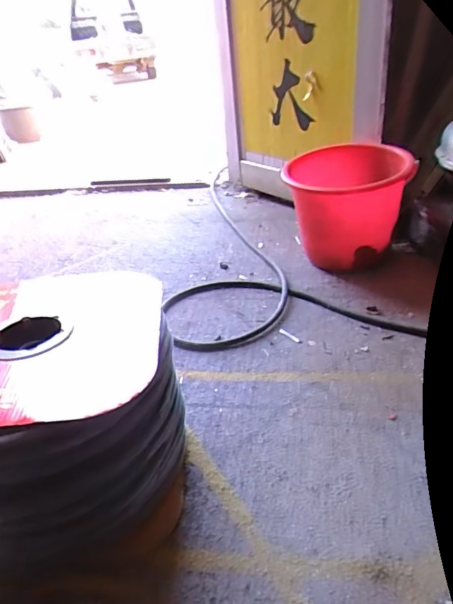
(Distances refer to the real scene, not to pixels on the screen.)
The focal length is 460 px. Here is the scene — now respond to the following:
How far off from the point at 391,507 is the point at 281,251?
0.614 m

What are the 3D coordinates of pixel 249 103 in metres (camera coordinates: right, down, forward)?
(0.055, -0.480, 1.118)

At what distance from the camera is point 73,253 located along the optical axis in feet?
3.605

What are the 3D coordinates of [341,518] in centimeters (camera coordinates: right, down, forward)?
(11.8, 22.3, 47.6)

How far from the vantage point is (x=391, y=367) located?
0.667 metres

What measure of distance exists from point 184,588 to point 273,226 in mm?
813

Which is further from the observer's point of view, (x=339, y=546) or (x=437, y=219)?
(x=437, y=219)

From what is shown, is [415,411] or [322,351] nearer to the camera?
[415,411]

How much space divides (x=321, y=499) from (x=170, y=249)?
2.301 ft

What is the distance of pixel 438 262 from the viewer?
33.92 inches

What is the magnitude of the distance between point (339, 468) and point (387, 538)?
9.1 cm

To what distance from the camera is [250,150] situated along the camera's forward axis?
118.6cm

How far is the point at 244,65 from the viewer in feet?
3.443

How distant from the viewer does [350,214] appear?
78.4 centimetres

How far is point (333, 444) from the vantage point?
560mm

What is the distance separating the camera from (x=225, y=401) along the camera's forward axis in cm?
64.4

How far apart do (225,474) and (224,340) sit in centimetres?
25.6

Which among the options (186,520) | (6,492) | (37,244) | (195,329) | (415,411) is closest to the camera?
(6,492)

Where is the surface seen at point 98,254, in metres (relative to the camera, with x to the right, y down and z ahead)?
(-0.297, -0.110, 1.072)

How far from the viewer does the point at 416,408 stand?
59.0cm

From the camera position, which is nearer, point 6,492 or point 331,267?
point 6,492

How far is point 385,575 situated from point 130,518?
0.800 feet

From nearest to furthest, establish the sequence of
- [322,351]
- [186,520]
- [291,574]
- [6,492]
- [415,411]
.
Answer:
[6,492] → [291,574] → [186,520] → [415,411] → [322,351]
